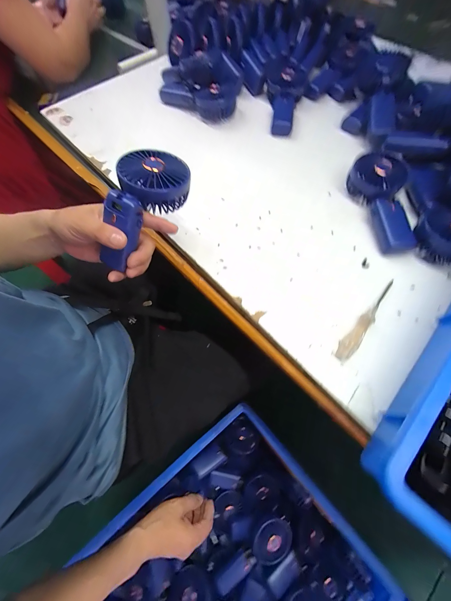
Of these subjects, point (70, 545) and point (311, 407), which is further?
point (311, 407)

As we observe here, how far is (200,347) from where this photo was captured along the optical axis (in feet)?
1.516

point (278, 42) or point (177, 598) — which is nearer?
point (177, 598)

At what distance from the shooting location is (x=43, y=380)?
0.262 m

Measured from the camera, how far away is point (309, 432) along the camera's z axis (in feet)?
2.411

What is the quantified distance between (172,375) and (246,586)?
506 millimetres

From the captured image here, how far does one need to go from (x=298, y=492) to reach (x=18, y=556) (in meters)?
0.590

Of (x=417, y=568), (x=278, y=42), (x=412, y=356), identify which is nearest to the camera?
(x=412, y=356)

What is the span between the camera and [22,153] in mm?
684

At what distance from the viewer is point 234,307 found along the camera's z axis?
0.339 m

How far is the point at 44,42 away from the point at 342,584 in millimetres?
1455

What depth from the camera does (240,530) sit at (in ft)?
1.750

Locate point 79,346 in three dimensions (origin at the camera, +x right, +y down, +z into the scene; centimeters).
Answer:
(-21.0, 6.5, 32.9)

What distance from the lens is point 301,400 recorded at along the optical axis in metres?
0.752

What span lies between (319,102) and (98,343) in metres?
0.694

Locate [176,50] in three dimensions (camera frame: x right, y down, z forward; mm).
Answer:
(-117, -601, 553)

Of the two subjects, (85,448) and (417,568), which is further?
(417,568)

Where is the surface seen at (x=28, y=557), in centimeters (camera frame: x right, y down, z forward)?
(-38.0, 49.6, 44.3)

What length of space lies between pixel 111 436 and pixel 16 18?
909 mm

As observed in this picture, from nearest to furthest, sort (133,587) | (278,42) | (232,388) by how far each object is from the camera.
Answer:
(232,388), (133,587), (278,42)

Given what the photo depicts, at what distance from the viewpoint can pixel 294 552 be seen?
0.539 m

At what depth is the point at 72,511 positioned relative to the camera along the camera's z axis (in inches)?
20.42

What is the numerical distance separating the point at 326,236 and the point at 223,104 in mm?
358
